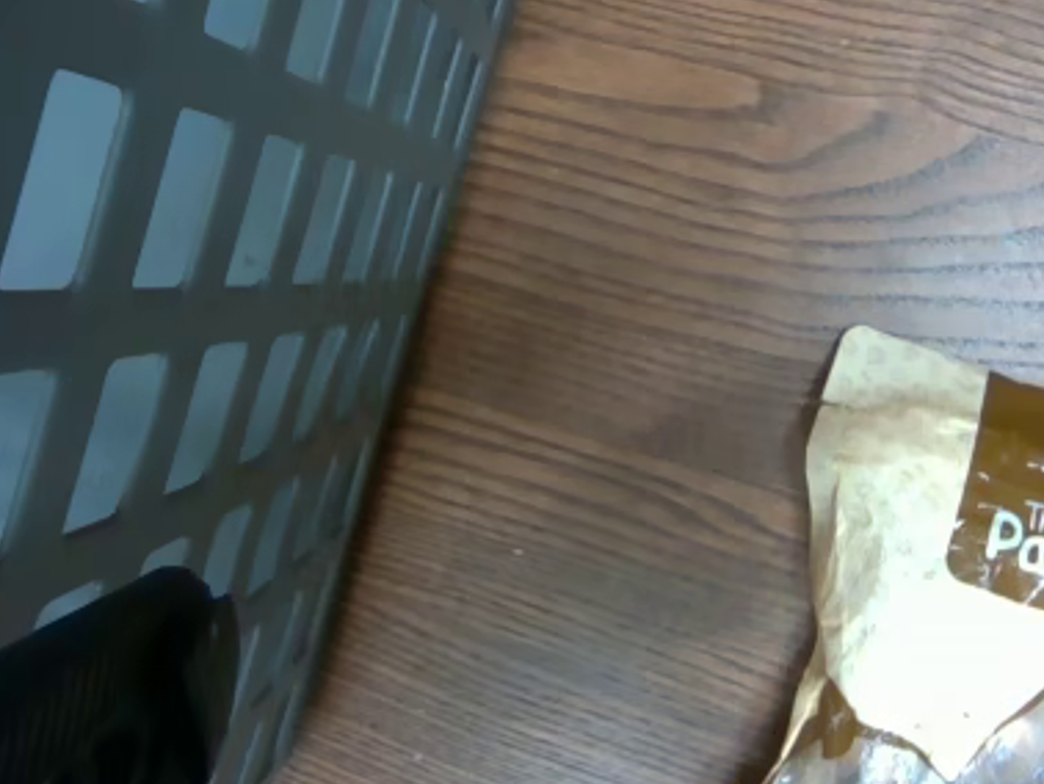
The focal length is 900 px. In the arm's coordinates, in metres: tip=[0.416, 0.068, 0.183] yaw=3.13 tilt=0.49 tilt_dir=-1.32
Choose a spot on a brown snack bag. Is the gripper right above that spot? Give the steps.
Brown snack bag: at (1012, 498)
Where the gripper would land: (729, 426)
Offset right in the image ~ 0.078 m
Offset up in the image ~ -0.015 m
Image right, in the arm's axes = (cos(yaw), sin(yaw)) = (cos(3.13), sin(3.13)) = (-1.000, 0.012)
Image up, in the arm's axes = (-sin(yaw), cos(yaw)) = (-0.012, -1.000)
Move = offset right * image right + offset up * image up = 0.078 * (-1.000, 0.012) + (-0.015) * (-0.012, -1.000) = (-0.078, 0.016) m
Target = tip + move = (0.416, 0.068) + (-0.078, 0.016) = (0.338, 0.084) m
Distance to move = sqrt((-0.078)**2 + 0.016**2) = 0.080 m
Lined up (within 0.02 m)? 0.080 >= 0.02, so no
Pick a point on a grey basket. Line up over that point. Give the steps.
Grey basket: at (139, 15)
Where the gripper would land: (729, 426)
Offset right in the image ~ -0.066 m
Offset up in the image ~ 0.070 m
Image right, in the arm's axes = (cos(yaw), sin(yaw)) = (cos(3.13), sin(3.13)) = (-1.000, 0.012)
Image up, in the arm's axes = (-sin(yaw), cos(yaw)) = (-0.012, -1.000)
Move = offset right * image right + offset up * image up = -0.066 * (-1.000, 0.012) + 0.070 * (-0.012, -1.000) = (0.065, -0.071) m
Target = tip + move = (0.416, 0.068) + (0.065, -0.071) = (0.481, -0.003) m
Distance to move = sqrt(0.065**2 + (-0.071)**2) = 0.096 m
Lined up already (within 0.02 m)? 0.096 >= 0.02, so no
